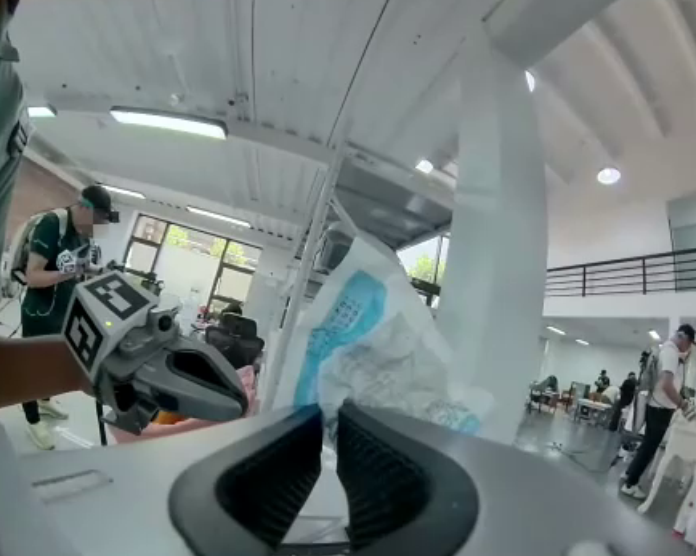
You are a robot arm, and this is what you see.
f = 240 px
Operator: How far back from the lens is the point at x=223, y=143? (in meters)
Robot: Its depth is about 2.480 m.
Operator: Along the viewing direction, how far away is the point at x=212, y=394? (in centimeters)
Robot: Roughly 18.5 cm.
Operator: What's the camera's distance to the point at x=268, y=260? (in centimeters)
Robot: I'd say 524.5 cm.
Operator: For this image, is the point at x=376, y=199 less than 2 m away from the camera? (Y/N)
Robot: Y
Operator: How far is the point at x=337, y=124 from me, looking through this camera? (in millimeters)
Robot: 1968 mm, roughly.
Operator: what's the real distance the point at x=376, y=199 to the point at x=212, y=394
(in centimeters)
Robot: I'd say 101.9 cm.
